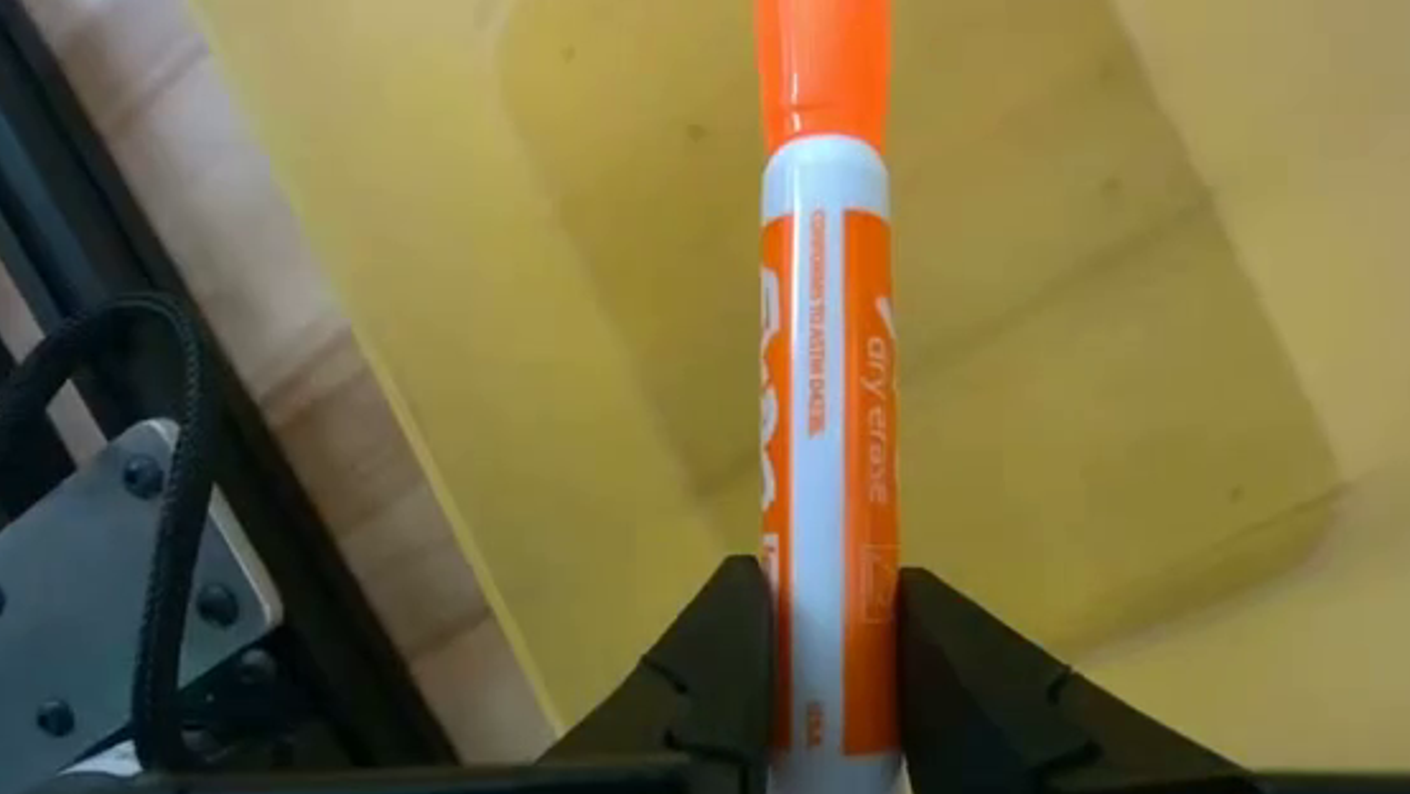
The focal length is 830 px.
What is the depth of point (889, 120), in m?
0.154
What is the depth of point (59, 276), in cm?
18.2
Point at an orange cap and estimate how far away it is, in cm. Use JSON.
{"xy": [823, 108], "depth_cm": 10.0}
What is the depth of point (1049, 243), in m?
0.151
